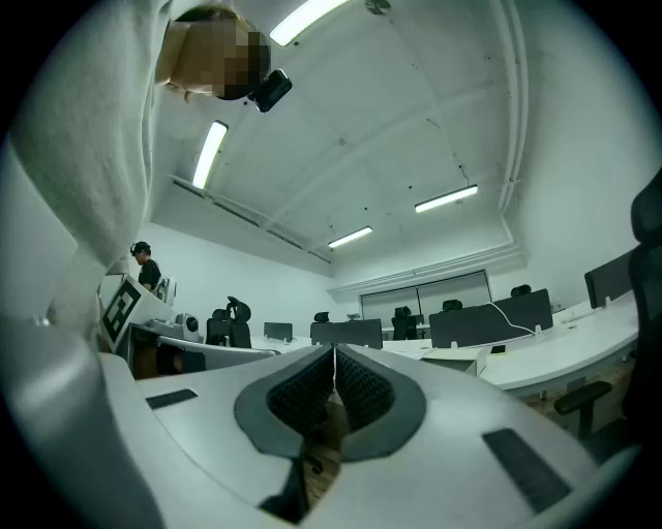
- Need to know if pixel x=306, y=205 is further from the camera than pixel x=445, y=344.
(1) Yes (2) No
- 1
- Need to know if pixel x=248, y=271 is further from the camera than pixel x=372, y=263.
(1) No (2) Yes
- 1
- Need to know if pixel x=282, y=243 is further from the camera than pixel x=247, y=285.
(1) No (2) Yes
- 2
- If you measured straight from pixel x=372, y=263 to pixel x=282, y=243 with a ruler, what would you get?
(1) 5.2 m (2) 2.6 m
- 2
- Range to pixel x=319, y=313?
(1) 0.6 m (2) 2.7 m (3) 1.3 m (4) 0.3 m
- 2
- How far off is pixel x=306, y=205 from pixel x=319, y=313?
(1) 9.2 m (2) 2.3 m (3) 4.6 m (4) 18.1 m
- 2
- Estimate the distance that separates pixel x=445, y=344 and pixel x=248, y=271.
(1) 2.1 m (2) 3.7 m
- 2
